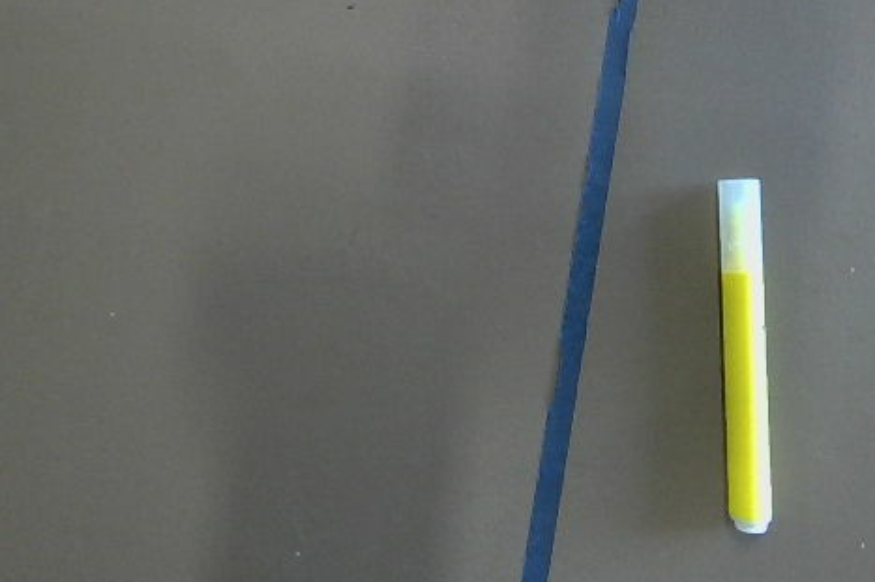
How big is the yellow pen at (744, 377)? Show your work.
Real span ≈ 13.4 cm
Edge pixels: (738, 180), (750, 534)
Apparent span = sqrt((750 - 738)^2 + (534 - 180)^2) = 354 px
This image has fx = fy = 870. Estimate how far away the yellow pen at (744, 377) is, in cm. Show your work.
Depth = focal length * real span / apparent span = 870 * 13.4 / 354 = 32.9 cm
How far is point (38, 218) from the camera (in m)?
0.36
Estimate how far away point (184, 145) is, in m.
0.35
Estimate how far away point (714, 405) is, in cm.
33.7
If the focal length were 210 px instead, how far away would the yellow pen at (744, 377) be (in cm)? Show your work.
Depth = focal length * real span / apparent span = 210 * 13.4 / 354 = 7.9 cm
